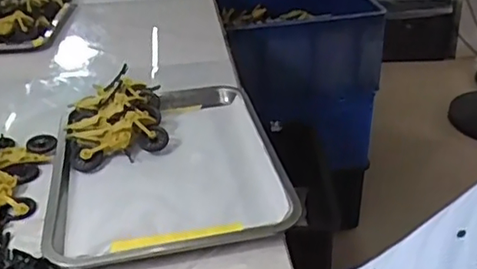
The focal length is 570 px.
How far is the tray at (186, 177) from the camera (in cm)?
71.5
